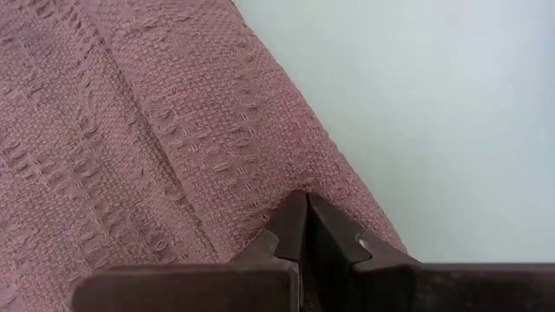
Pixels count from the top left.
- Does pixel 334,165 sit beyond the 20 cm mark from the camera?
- No.
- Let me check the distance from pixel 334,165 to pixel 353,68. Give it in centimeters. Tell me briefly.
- The 3D distance between pixel 334,165 and pixel 353,68 comes to 3.8 cm.
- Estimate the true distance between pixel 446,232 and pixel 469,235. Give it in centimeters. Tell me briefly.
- Measured point to point, pixel 446,232 and pixel 469,235 are 0.9 cm apart.
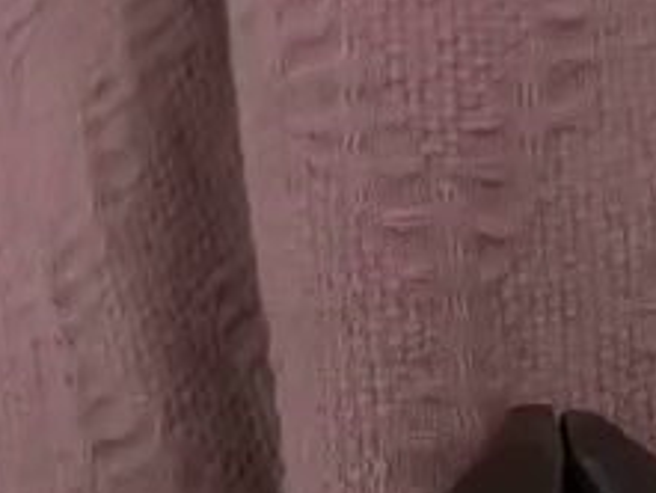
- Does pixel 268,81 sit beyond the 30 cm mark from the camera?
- No.
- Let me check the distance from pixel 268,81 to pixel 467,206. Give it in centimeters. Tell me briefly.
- The 3D distance between pixel 268,81 and pixel 467,206 comes to 2.8 cm.
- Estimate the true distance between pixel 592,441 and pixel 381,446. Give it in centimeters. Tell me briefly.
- Measured point to point, pixel 592,441 and pixel 381,446 are 2.2 cm apart.
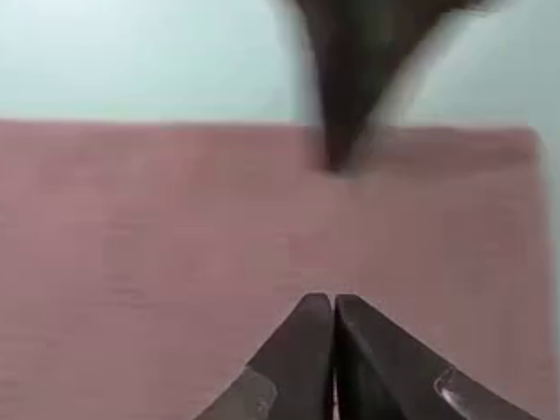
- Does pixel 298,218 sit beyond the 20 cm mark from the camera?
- Yes.
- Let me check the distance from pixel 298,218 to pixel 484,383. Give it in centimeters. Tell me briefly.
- The 3D distance between pixel 298,218 and pixel 484,383 comes to 10.8 cm.
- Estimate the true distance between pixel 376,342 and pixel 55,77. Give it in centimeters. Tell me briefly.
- Measured point to point, pixel 376,342 and pixel 55,77 are 33.1 cm apart.
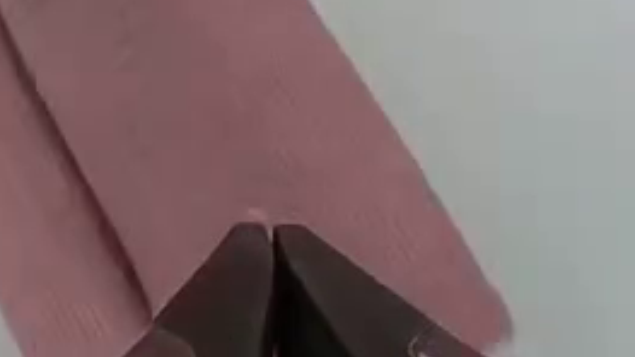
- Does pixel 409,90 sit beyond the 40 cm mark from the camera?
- No.
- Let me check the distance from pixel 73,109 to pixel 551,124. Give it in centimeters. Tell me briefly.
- The 3D distance between pixel 73,109 and pixel 551,124 comes to 12.6 cm.
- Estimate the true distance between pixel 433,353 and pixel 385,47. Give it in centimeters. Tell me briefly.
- Measured point to point, pixel 433,353 and pixel 385,47 are 15.3 cm apart.
